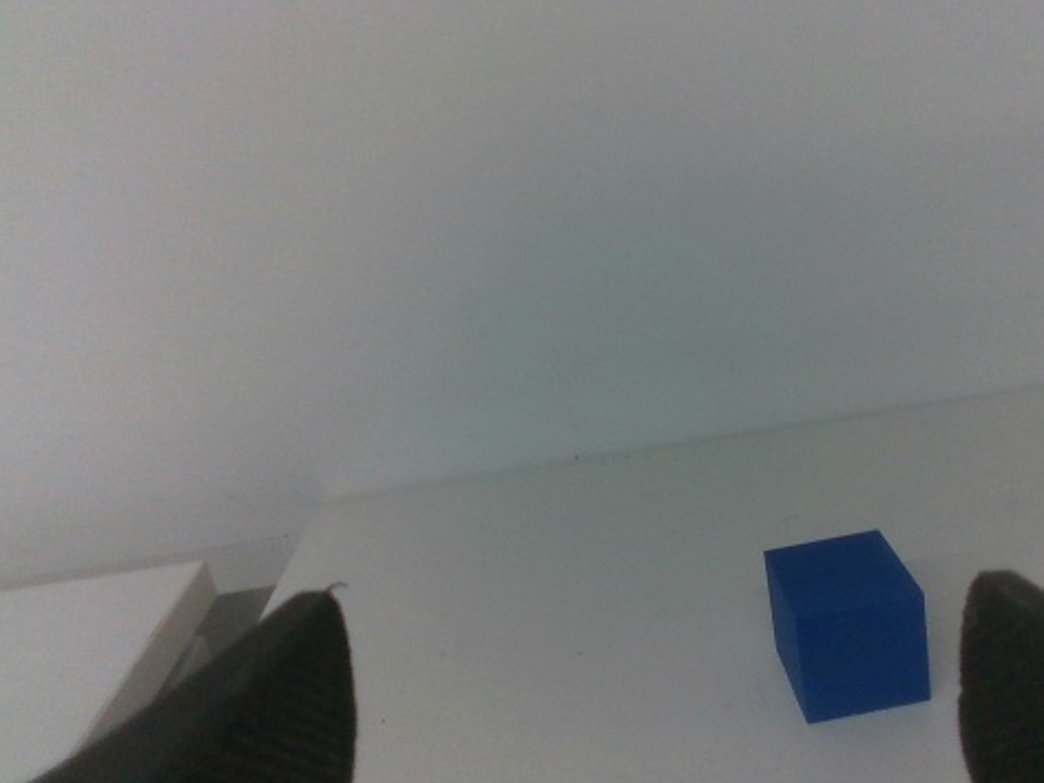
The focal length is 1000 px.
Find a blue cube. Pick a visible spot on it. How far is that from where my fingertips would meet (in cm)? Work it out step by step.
Where the fingertips would meet: at (656, 659), depth ≈ 11.9 cm
Blue cube: at (850, 627), depth ≈ 37.5 cm
Ahead = object depth − fingertip depth = 37.5 − 11.9 = 25.6 cm
Right of the fingertips ≈ 8.1 cm
Down from the fingertips ≈ 5.4 cm
Distance = √(ahead² + right² + down²) = √(25.6² + 8.1² + 5.4²) = 27.4 cm
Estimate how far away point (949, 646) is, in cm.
42.6
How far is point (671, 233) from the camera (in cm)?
60.0
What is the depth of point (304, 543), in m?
0.611
